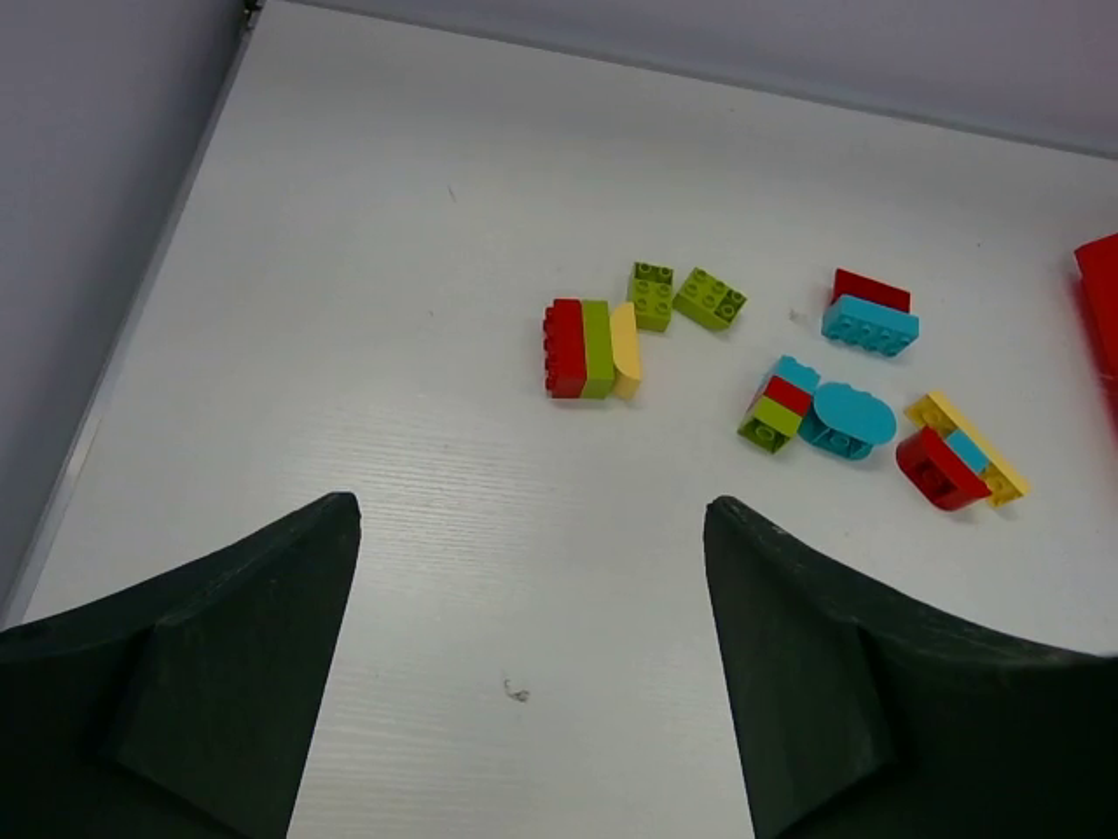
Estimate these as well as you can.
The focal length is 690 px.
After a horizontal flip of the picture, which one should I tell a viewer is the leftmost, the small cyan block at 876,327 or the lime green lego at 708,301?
the small cyan block
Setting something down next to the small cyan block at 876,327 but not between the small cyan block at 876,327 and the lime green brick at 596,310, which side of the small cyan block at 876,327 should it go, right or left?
right
